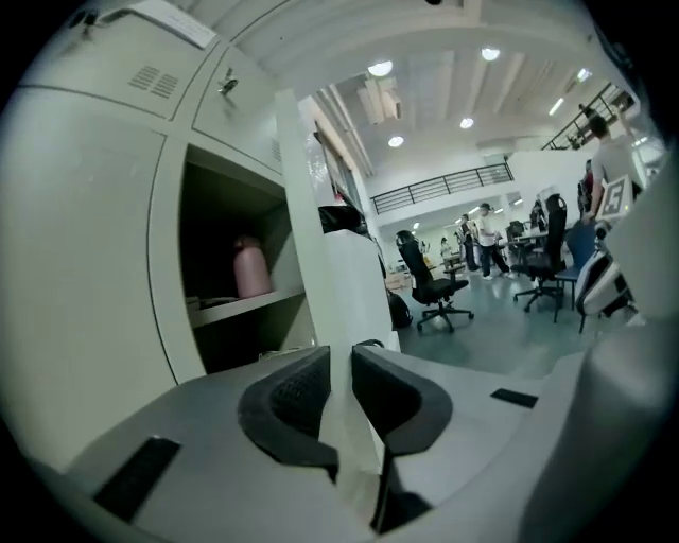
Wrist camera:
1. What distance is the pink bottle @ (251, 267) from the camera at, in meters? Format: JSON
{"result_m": 0.347}
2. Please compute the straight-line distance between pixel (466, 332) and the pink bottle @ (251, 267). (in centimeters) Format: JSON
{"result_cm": 195.5}
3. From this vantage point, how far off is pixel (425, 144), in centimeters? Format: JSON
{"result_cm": 504.0}
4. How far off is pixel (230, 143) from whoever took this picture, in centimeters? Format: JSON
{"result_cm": 19.8}
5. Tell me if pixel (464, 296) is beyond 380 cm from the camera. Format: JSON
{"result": false}
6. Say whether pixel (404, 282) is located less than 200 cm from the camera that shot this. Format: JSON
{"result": false}
